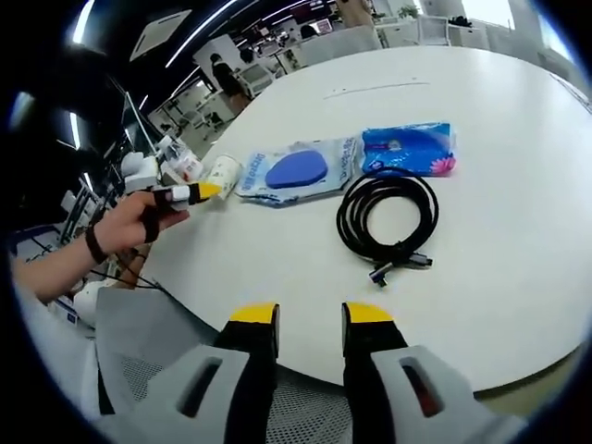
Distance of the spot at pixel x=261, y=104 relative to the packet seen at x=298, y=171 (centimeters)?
59.5
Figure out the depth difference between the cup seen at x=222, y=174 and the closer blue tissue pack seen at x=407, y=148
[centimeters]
10.7
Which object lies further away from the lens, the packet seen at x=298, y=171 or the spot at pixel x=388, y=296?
packet seen at x=298, y=171
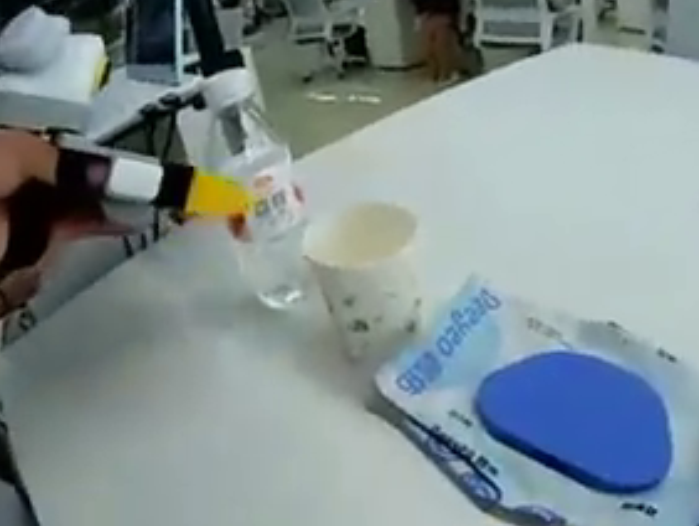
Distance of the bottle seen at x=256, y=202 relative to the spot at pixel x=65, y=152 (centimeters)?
12.9
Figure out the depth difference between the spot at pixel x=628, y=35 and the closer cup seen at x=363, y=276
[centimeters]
378.1
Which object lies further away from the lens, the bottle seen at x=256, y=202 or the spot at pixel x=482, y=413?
bottle seen at x=256, y=202
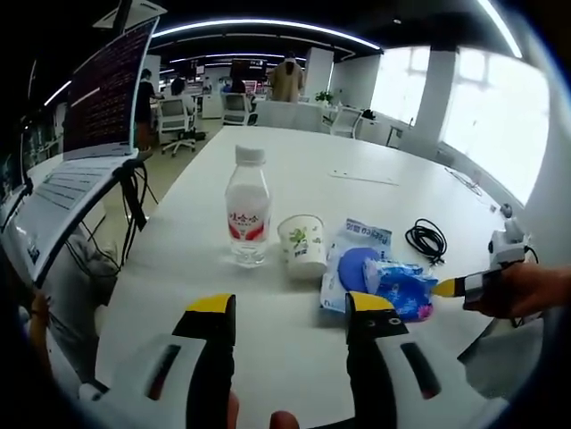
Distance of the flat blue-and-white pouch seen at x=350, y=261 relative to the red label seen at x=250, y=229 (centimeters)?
16.9
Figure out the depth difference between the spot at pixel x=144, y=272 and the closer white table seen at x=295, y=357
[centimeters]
4.6
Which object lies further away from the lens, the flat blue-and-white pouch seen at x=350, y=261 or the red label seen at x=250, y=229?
flat blue-and-white pouch
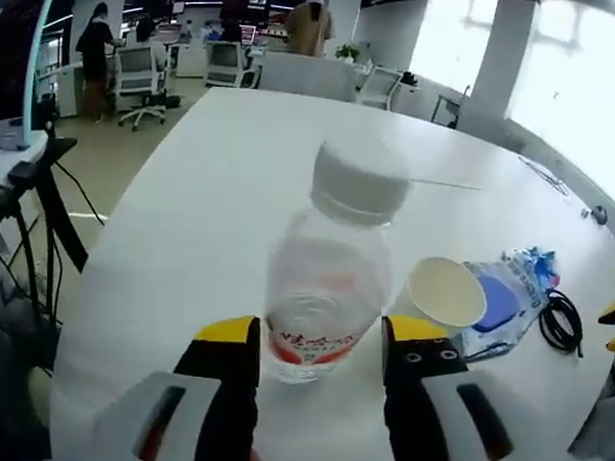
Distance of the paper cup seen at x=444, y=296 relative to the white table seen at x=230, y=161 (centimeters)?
36.5
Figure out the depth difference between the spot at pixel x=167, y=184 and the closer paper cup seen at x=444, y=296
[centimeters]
15.3
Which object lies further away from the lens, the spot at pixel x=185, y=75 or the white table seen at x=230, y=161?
spot at pixel x=185, y=75
